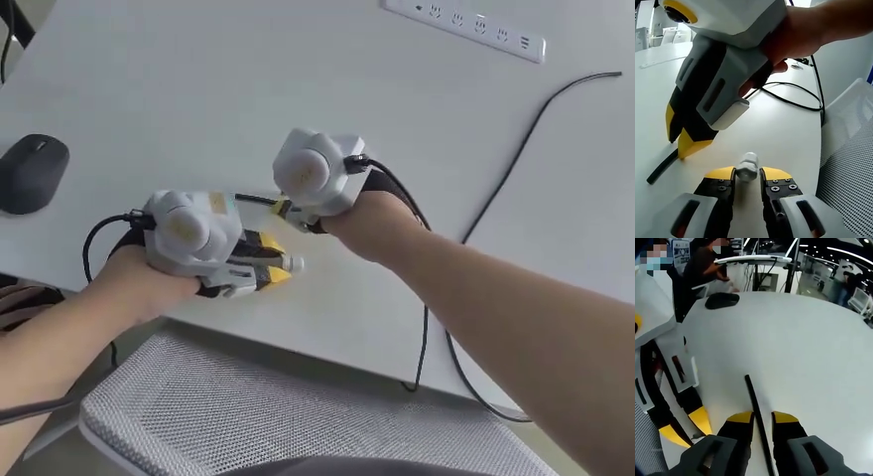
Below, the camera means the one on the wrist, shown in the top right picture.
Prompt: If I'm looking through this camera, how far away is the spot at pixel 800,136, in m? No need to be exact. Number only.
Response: 0.21

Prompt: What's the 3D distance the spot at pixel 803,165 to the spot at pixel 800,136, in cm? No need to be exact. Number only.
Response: 6

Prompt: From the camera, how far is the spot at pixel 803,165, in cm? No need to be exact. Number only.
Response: 16

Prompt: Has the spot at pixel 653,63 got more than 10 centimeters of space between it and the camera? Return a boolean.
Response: true

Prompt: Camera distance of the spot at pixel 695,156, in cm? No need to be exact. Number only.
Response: 13

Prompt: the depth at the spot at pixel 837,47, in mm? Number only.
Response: 1433

